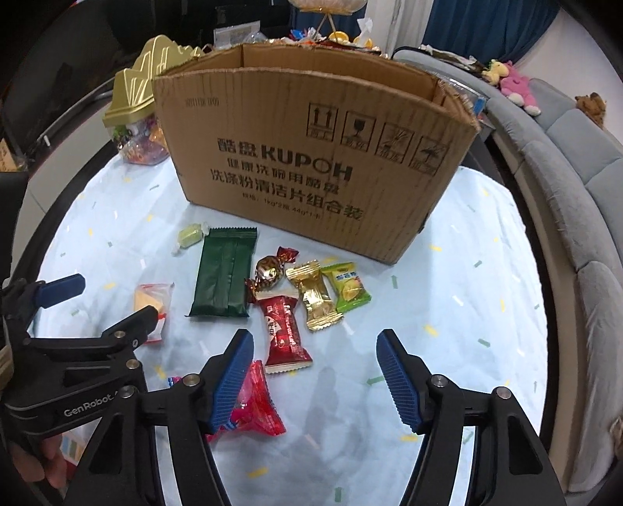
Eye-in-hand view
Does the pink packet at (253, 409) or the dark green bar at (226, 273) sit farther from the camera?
The dark green bar

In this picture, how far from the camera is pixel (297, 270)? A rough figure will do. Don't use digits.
Two hundred two millimetres

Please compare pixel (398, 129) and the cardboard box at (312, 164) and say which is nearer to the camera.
Pixel (398, 129)

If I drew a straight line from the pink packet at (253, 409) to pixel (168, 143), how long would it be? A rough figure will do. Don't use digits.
Two hundred twenty-two millimetres

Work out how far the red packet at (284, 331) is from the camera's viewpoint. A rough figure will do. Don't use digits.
One hundred sixty-five millimetres

